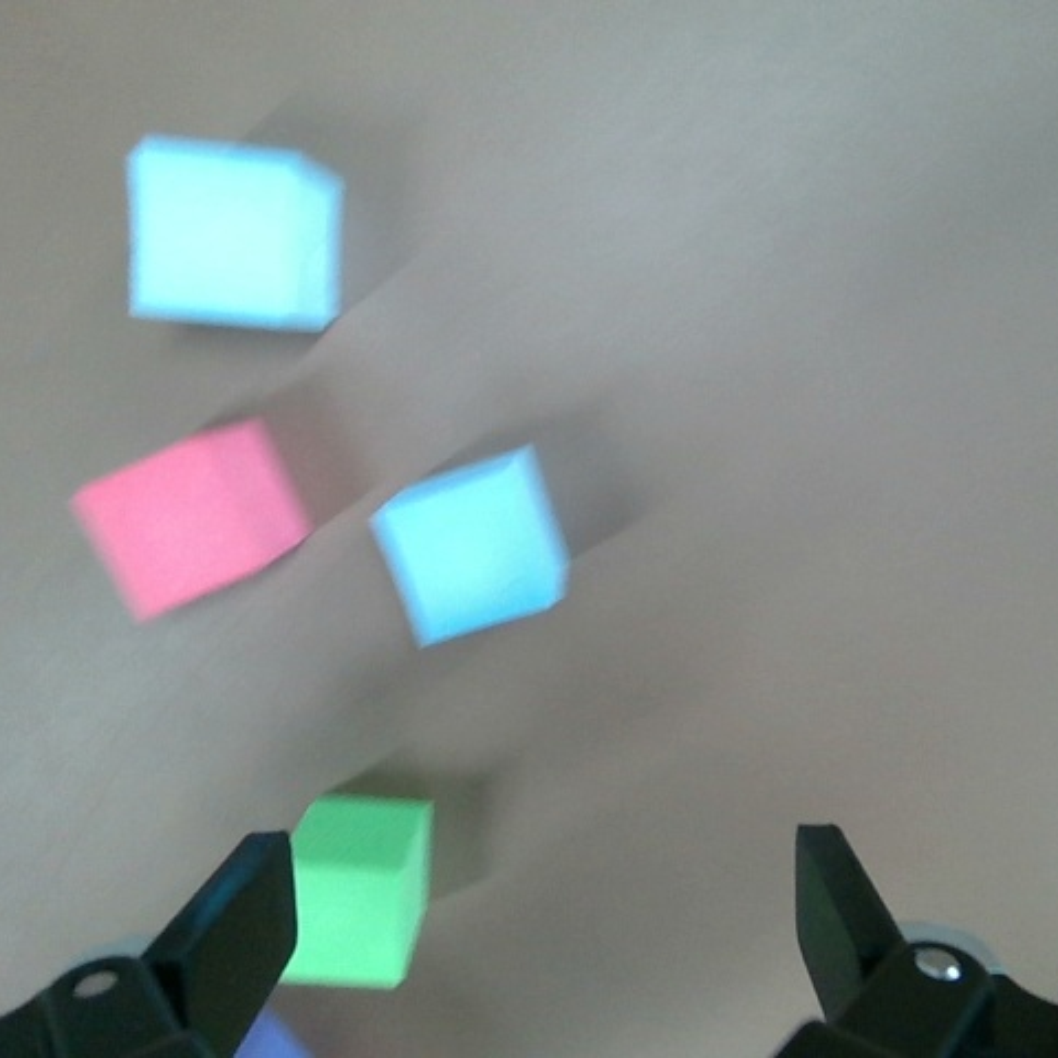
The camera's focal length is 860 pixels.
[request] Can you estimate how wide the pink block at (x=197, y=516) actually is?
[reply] 5.9cm
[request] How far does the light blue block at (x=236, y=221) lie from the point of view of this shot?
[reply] 32.3cm
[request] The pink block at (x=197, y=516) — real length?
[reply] 8.6cm
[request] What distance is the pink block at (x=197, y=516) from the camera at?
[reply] 34.9cm
